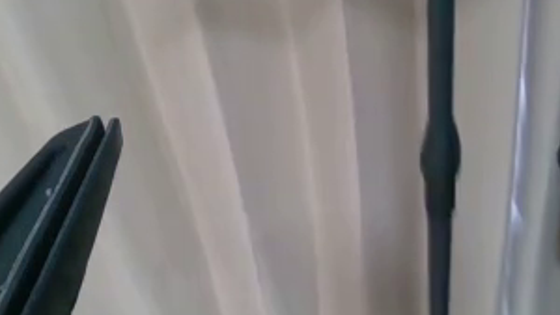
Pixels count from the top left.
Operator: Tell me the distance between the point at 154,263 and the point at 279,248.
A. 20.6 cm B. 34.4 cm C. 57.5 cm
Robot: A
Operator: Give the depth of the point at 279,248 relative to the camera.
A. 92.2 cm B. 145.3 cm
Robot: A
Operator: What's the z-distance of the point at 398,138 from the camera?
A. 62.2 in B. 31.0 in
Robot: B
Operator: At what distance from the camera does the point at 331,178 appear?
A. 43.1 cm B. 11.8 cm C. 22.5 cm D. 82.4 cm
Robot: D
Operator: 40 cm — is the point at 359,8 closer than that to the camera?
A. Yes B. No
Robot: B
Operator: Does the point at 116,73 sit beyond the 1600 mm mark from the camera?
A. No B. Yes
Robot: A
